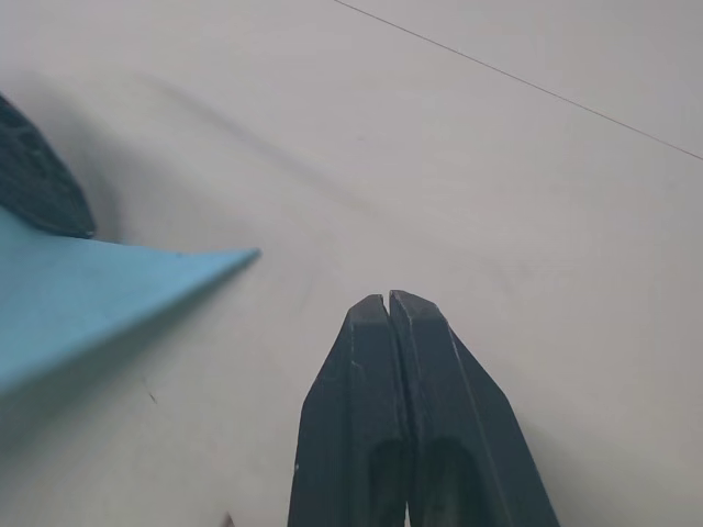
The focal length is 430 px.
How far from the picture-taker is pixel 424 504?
2.42 inches

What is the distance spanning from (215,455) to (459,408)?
3.56 inches

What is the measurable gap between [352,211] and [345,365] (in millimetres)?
111

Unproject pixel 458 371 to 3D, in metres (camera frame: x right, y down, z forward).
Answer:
(0.017, 0.017, 0.067)

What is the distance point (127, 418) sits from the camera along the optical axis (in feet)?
0.43

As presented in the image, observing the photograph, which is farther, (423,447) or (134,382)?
(134,382)

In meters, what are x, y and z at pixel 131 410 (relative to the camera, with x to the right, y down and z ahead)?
(-0.068, 0.046, 0.132)

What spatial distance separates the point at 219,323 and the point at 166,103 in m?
0.14

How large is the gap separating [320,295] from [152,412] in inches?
2.52

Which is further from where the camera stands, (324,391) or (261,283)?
(261,283)

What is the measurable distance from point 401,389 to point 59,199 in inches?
5.58

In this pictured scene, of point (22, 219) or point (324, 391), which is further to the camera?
point (22, 219)

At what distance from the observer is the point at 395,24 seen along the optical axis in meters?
0.27

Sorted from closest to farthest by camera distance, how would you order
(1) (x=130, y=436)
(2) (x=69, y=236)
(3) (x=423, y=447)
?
1. (3) (x=423, y=447)
2. (1) (x=130, y=436)
3. (2) (x=69, y=236)

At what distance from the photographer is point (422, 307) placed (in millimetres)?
80

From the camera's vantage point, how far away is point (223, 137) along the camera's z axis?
207mm

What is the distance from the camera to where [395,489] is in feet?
0.20

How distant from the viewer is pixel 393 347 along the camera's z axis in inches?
2.79

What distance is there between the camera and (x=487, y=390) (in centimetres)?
6.6

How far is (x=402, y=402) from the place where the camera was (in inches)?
2.50

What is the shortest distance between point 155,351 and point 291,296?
0.05m

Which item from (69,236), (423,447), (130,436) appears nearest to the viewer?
(423,447)

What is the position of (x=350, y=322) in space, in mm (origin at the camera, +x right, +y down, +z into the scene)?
(0, 11, 76)
